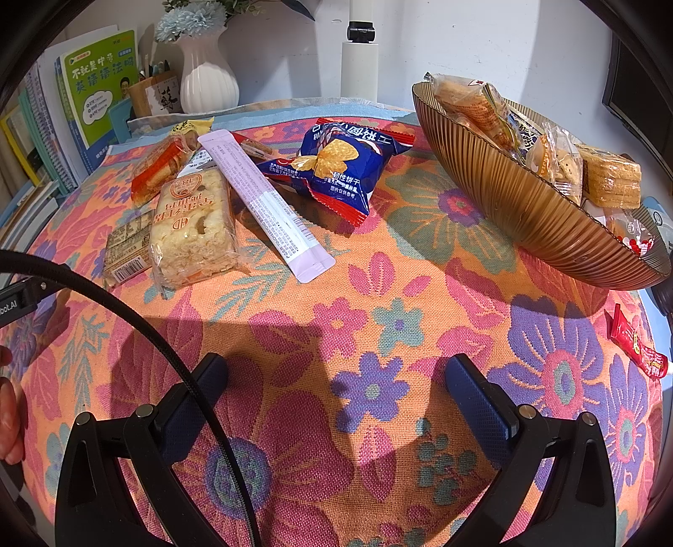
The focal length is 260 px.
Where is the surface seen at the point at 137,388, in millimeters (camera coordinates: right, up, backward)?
(-102, -56, -97)

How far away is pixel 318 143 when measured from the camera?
0.183 m

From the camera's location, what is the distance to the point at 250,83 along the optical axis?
327 mm

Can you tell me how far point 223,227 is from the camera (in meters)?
0.123

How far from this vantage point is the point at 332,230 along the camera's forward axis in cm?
16.1

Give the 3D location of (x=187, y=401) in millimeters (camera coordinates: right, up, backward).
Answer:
(-50, -41, -71)

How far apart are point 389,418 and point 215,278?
0.117 m

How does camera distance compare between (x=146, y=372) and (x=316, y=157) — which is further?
(x=316, y=157)

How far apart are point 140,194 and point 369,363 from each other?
24.2cm

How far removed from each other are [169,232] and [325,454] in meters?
0.132

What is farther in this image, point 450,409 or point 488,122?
point 488,122

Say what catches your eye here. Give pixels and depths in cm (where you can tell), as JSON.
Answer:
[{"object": "clear-wrapped crumbly beige cake bar", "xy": [194, 225]}, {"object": "barcode", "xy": [129, 269], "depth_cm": 13.4}, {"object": "orange-red cracker packet", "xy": [158, 171], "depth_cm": 18.1}, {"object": "small red sachet", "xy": [637, 347]}, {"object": "ribbed amber glass bowl", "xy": [526, 211]}, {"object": "small yellow pouch", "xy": [189, 126], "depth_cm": 22.8}]

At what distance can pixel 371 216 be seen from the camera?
0.169 m

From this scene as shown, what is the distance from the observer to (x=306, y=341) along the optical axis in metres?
0.118

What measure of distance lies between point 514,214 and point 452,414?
101mm

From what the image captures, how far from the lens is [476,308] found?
0.412ft

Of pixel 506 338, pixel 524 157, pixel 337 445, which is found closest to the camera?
pixel 337 445

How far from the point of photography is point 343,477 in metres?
0.081
